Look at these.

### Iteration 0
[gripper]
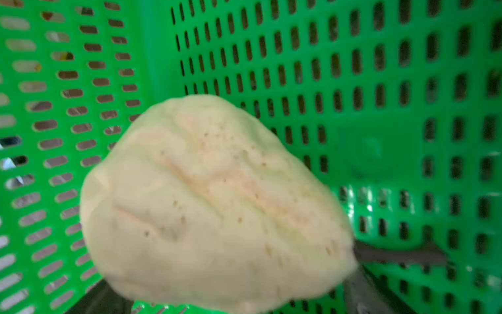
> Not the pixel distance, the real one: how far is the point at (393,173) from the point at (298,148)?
about 3.3 cm
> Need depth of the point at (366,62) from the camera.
about 7.4 cm
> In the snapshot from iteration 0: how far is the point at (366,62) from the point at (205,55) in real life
about 6.7 cm
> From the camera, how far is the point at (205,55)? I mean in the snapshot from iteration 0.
about 10.1 cm

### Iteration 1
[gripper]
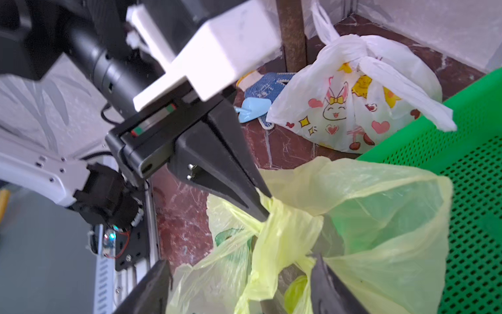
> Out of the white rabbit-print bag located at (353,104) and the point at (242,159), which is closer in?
the point at (242,159)
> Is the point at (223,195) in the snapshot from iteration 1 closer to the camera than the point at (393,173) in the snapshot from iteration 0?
no
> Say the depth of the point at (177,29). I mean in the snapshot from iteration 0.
about 10.3 cm
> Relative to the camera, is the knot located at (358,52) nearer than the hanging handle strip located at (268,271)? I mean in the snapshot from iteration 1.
no
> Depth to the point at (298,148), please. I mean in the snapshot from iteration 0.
about 9.4 cm
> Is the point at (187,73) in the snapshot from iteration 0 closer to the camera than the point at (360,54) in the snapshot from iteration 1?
yes
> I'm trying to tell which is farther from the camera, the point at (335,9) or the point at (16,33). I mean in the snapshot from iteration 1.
the point at (335,9)
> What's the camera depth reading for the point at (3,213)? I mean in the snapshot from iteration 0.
about 8.3 cm
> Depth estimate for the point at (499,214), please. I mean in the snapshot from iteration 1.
about 32.7 cm
